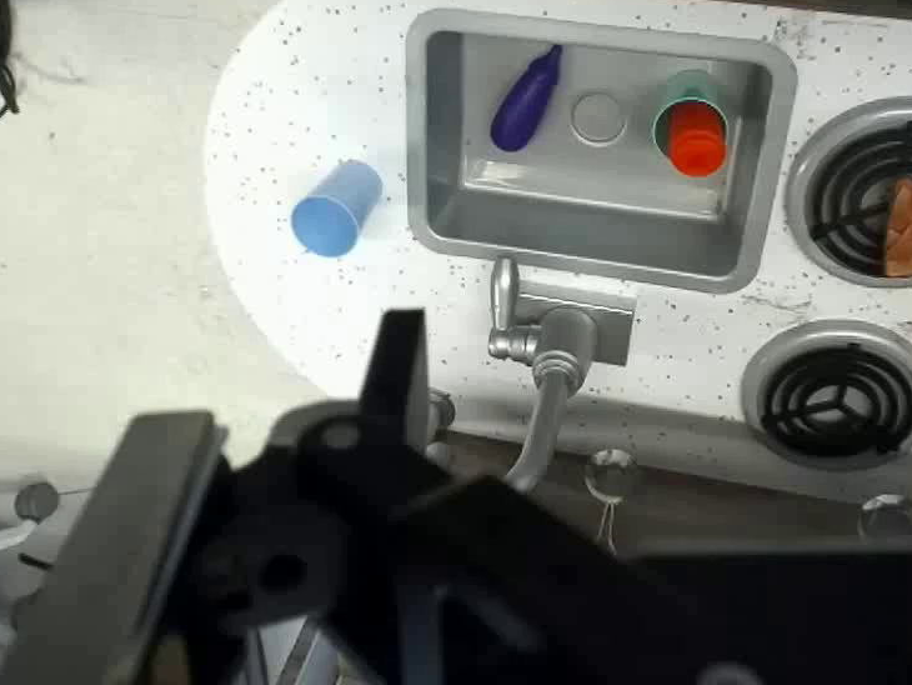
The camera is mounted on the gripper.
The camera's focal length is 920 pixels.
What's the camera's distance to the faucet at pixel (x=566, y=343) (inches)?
approx. 26.5 in
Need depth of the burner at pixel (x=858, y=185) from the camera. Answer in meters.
approx. 0.589 m
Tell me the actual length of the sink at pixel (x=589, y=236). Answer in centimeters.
approx. 25.4 cm
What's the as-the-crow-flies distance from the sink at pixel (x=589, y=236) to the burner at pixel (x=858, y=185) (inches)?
approx. 7.7 in
